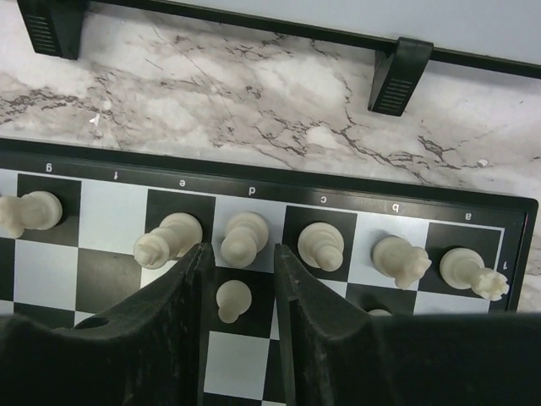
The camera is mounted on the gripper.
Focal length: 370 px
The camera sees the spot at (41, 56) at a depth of 7 in.
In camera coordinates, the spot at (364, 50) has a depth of 7 in.
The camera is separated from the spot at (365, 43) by 6 in.
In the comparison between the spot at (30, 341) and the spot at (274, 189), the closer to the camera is the spot at (30, 341).
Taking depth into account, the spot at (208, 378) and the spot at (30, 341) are 6 in apart.
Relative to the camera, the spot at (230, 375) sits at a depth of 7 in.
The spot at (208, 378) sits 7 in from the camera.
